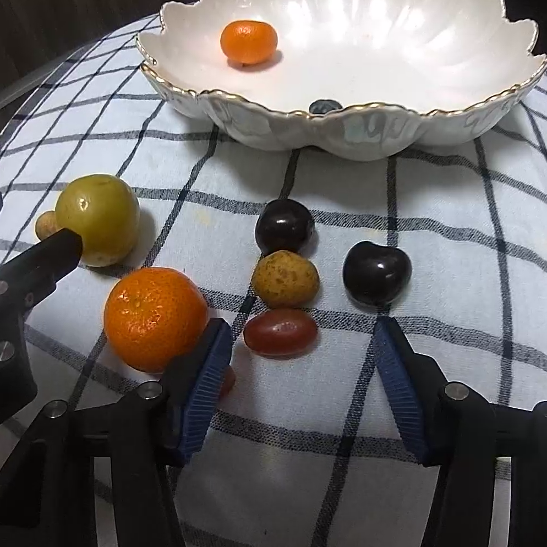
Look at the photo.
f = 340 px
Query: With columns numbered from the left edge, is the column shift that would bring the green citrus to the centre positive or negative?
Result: positive
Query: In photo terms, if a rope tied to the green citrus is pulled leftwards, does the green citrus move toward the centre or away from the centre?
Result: away from the centre
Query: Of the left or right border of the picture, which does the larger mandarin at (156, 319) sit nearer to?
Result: left
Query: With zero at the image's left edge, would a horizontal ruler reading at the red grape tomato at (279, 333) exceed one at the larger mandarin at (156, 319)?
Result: yes
